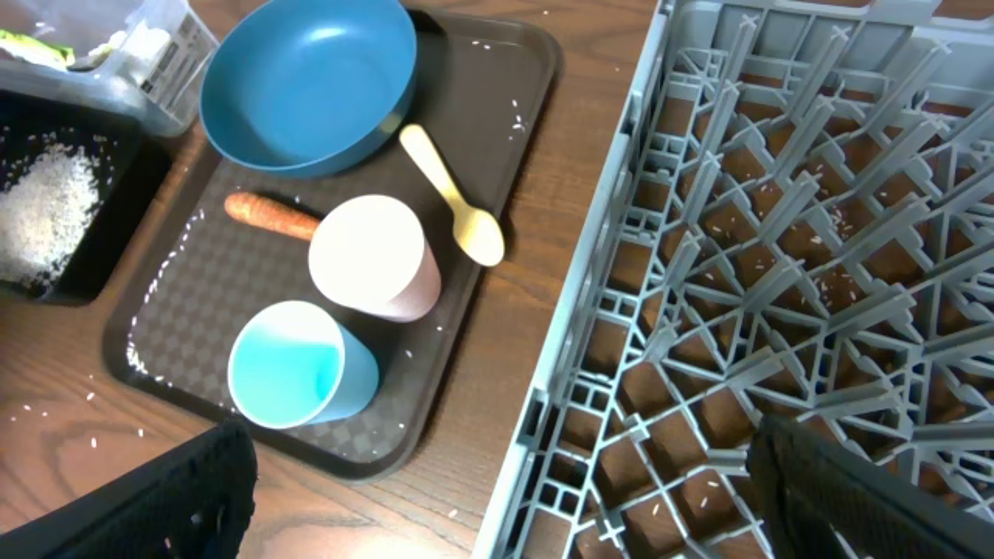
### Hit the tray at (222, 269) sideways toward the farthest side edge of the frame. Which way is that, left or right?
Right.

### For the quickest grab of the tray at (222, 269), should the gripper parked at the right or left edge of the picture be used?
Left.

